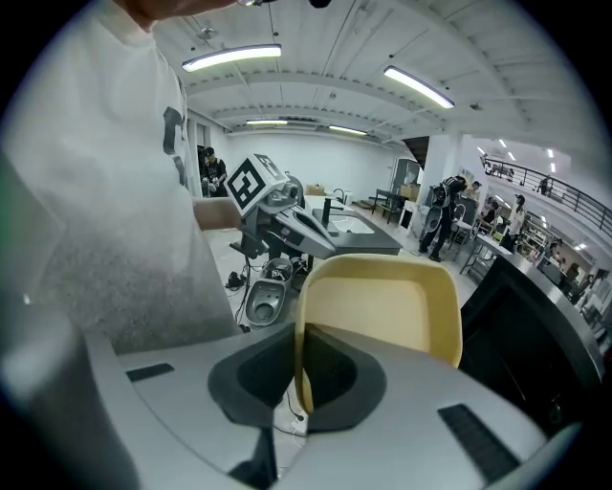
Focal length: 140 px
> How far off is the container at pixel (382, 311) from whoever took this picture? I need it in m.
Roughly 0.139 metres
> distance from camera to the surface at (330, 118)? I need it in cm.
Roughly 299.7 centimetres
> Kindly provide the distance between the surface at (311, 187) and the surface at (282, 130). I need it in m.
Roughly 2.067 metres
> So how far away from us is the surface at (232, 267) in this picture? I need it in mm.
Roughly 1765 millimetres
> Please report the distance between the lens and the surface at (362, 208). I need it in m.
Roughly 4.933 metres
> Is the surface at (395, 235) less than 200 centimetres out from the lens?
No
